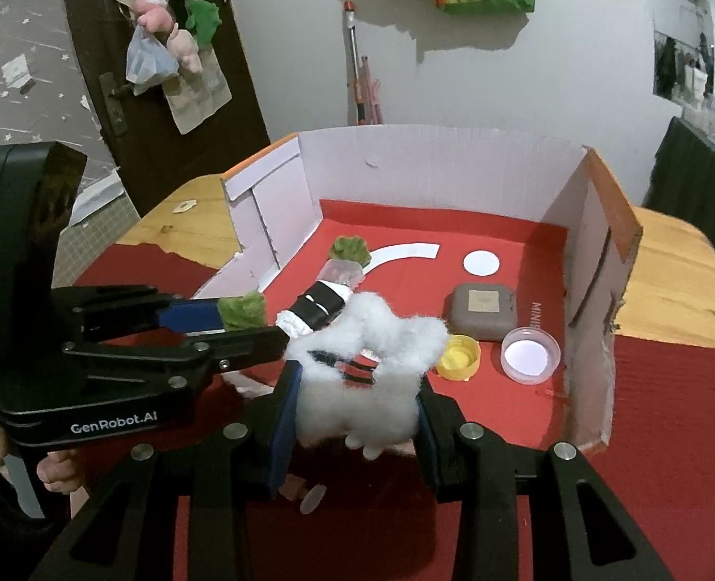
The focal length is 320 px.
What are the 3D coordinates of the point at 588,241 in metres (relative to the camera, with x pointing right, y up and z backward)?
(0.172, 0.036, -0.189)

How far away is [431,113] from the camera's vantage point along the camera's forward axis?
3.547 ft

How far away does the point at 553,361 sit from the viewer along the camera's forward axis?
0.17m

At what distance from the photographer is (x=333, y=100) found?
122.8cm

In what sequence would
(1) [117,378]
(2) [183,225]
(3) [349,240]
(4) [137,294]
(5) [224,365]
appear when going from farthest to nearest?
1. (2) [183,225]
2. (3) [349,240]
3. (4) [137,294]
4. (5) [224,365]
5. (1) [117,378]

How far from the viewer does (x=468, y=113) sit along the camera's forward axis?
1010 millimetres

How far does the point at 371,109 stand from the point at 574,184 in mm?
1122

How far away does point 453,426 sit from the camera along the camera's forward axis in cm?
8.0

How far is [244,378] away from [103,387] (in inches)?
4.69

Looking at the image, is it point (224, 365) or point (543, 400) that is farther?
point (543, 400)

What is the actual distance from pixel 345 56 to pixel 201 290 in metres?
1.25

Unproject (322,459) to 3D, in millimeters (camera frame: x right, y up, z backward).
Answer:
(-20, -101, -171)

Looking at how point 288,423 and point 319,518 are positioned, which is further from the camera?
point 319,518

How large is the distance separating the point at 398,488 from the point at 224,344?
0.395 ft

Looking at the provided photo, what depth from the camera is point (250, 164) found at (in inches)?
9.56

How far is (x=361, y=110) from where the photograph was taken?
109.2 centimetres

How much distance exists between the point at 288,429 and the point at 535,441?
0.446 ft

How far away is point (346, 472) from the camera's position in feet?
0.54

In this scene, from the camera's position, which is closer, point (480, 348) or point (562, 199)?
point (480, 348)

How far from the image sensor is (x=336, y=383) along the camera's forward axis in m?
0.11

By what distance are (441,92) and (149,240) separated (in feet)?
3.57

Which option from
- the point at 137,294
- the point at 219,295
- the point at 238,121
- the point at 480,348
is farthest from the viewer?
the point at 238,121

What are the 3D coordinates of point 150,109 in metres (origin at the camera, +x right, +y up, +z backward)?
(-0.798, 0.702, -0.891)
